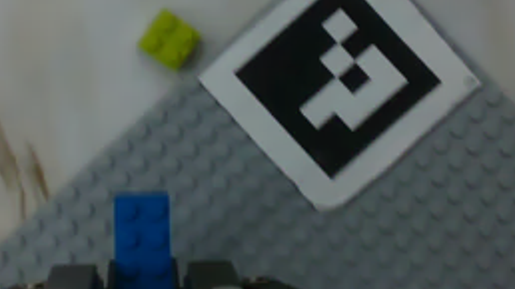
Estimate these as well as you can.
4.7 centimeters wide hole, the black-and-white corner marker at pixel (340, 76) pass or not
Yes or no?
no

